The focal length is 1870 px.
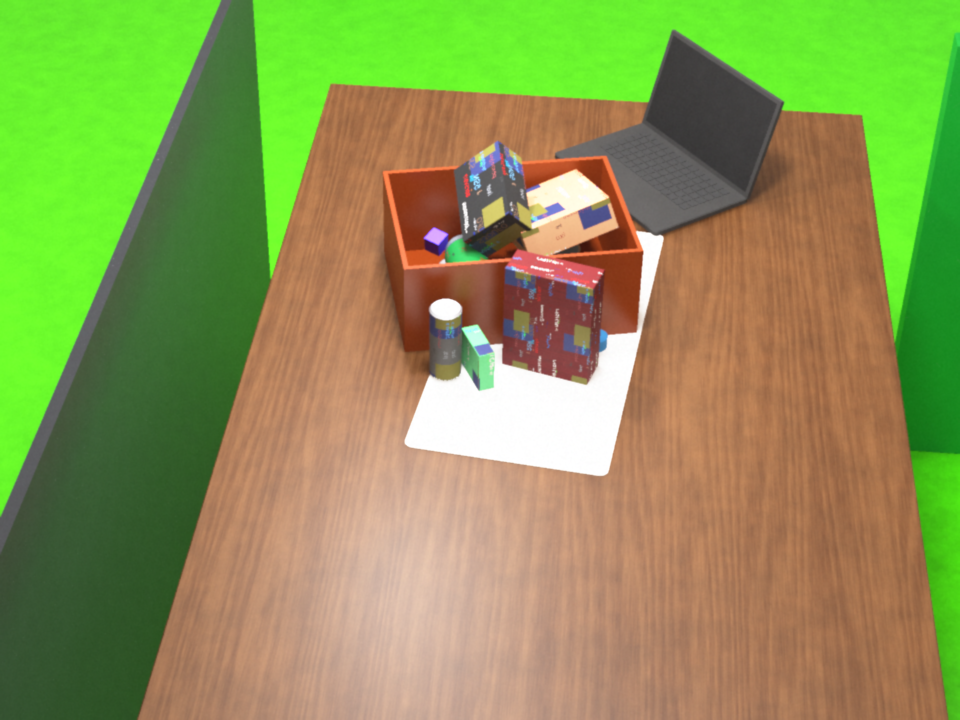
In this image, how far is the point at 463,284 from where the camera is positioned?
10.103 feet

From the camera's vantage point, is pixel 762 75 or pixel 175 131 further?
pixel 762 75

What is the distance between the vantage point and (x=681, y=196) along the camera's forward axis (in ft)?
11.538

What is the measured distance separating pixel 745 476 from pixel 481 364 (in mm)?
462

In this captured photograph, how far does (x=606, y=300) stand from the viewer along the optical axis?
10.322 feet

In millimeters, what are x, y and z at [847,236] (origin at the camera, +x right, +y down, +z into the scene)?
(677, -228, 3447)

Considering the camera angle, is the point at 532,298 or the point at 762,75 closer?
the point at 532,298

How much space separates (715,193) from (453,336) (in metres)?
0.749

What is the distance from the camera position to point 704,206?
11.458 ft

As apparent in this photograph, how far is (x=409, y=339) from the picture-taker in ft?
10.274

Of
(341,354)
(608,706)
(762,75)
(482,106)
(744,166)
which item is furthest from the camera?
(762,75)

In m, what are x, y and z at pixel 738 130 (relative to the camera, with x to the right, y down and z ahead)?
(0.486, -0.431, 3.517)

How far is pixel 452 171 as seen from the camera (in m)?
3.288

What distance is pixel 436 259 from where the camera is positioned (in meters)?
3.357

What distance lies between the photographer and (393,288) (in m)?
3.255

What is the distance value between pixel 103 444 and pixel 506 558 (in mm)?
636

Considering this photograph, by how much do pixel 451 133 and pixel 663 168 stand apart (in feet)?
1.421
